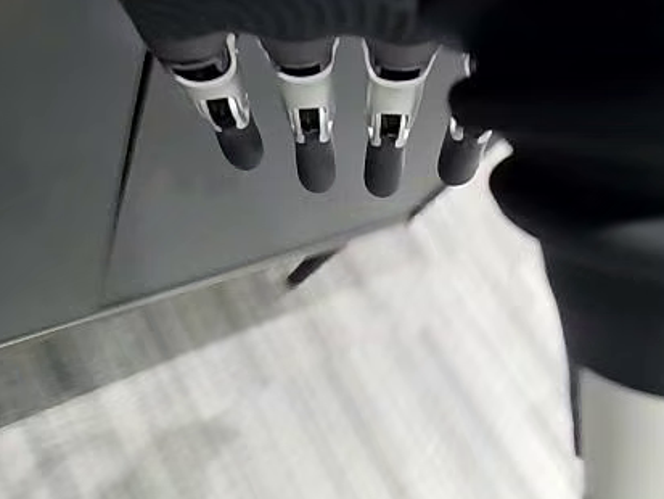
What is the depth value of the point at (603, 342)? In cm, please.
The point at (603, 342) is at a depth of 6.4 centimeters.
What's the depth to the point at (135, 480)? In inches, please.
The camera is separated from the point at (135, 480) by 24.3 inches.
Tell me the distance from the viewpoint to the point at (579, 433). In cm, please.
Along the camera's viewing axis, the point at (579, 433) is 8.5 centimeters out.
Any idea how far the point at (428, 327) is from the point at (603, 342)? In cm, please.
Going straight from the point at (428, 327) to the point at (603, 342) covers 95.8 centimeters.
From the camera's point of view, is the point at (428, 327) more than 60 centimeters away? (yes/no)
Yes.
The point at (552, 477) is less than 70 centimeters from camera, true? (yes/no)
No.
